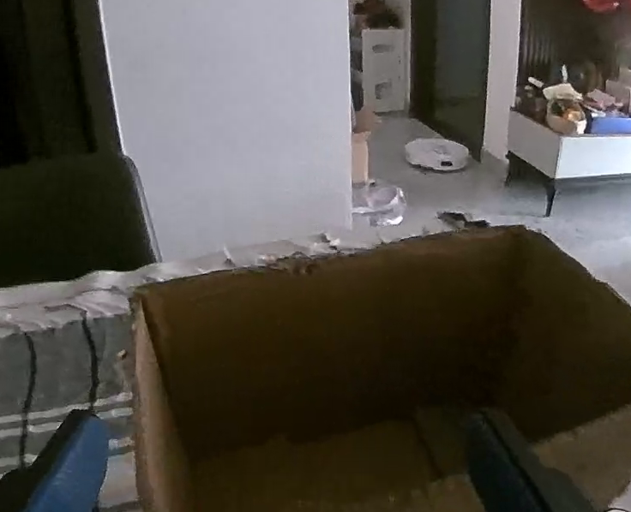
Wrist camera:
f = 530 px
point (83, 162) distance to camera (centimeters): 58.1
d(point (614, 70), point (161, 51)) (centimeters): 216.1
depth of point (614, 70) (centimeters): 218.7
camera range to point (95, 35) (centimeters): 105.7
